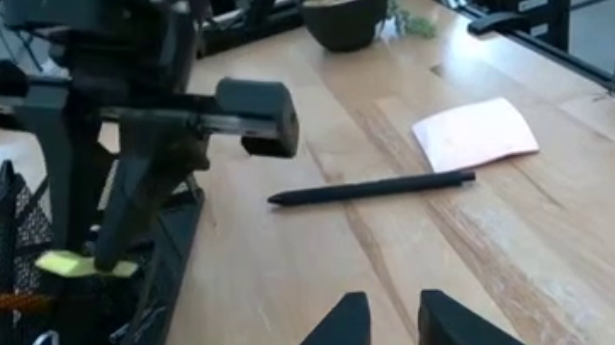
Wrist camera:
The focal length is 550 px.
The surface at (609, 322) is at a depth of 24.7 centimeters.
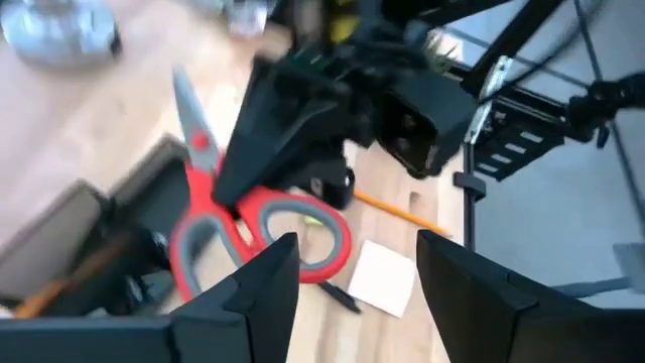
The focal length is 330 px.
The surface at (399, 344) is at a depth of 39.2 centimeters.
